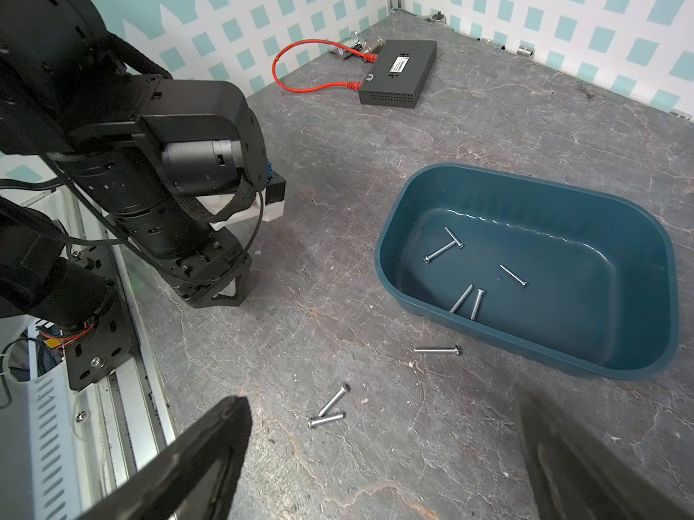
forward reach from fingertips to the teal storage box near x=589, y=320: 17.0 cm
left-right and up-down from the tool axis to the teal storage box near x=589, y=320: Right by 20.4 cm / down by 9.9 cm
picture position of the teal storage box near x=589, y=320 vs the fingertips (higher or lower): Higher
